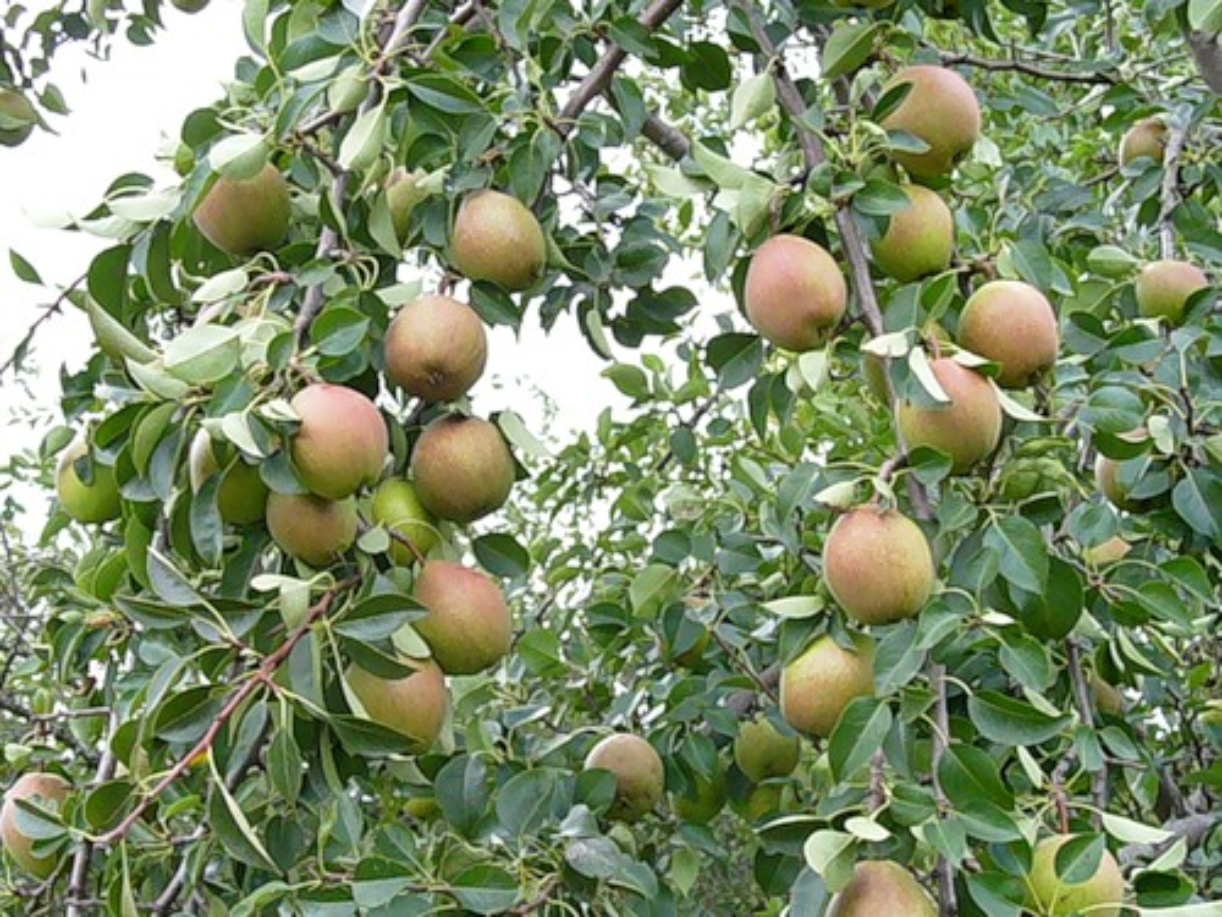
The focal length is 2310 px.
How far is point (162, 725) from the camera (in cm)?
132.5
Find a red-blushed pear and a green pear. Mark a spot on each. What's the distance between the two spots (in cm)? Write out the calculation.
Red-blushed pear: pixel (878, 566), depth ≈ 135.9 cm
Green pear: pixel (795, 292), depth ≈ 147.8 cm
Offset in the image plane ≈ 17.4 cm
Depth offset = 147.8 - 135.9 = 11.9 cm
Distance = √(offset in the image plane² + depth offset²) = √(17.4² + 11.9²) = 21.1 cm
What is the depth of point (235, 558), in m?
1.430
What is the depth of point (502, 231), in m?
1.509
